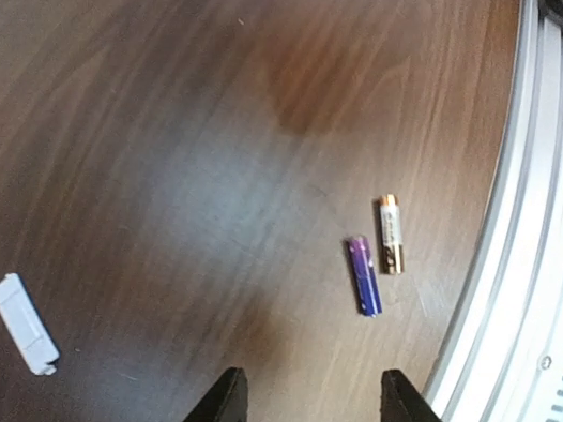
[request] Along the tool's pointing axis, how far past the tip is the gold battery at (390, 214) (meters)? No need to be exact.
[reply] 0.11 m
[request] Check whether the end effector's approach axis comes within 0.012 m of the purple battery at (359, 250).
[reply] no
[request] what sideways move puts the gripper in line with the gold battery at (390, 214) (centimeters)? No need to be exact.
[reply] right 4 cm
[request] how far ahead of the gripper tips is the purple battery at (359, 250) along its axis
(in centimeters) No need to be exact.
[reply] 10 cm
